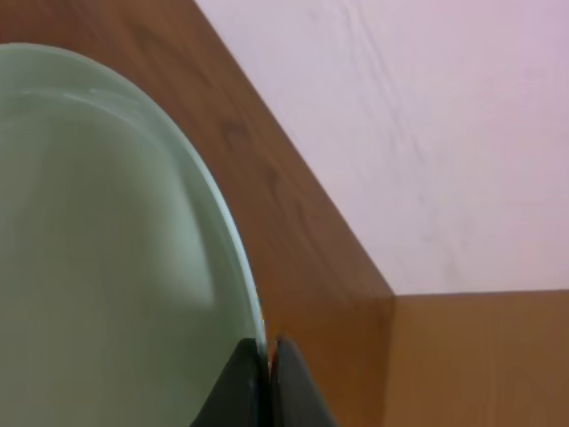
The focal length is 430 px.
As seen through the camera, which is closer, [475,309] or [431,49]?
[431,49]

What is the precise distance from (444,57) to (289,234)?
0.274m

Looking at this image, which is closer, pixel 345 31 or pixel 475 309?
pixel 345 31

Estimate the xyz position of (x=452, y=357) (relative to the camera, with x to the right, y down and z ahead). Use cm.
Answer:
(29.1, 25.0, 75.9)

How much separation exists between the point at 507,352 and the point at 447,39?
21.16 inches

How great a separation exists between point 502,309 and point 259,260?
500 millimetres

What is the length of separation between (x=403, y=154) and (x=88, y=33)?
39.4cm

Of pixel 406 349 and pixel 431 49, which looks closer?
pixel 431 49

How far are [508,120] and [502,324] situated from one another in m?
0.409

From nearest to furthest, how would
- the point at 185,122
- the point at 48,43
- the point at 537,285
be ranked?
the point at 48,43
the point at 185,122
the point at 537,285

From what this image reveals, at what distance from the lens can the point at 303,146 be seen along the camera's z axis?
0.594m

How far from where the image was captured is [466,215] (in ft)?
2.107

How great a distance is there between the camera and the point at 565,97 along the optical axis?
0.463 meters

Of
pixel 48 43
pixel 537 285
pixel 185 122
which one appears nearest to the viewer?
pixel 48 43

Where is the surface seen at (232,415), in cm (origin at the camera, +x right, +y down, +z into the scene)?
(-0.8, 2.9, 6.1)

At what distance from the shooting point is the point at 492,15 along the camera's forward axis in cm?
40.8

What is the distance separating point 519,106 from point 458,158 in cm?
9.5

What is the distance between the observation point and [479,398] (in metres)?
0.703

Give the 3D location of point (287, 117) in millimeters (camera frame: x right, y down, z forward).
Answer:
(2, -124, 557)

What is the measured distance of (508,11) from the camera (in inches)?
15.86

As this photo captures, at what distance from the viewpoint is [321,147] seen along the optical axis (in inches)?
23.18

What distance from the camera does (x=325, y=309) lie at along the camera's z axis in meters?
0.627

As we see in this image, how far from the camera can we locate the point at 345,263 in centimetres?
70.9
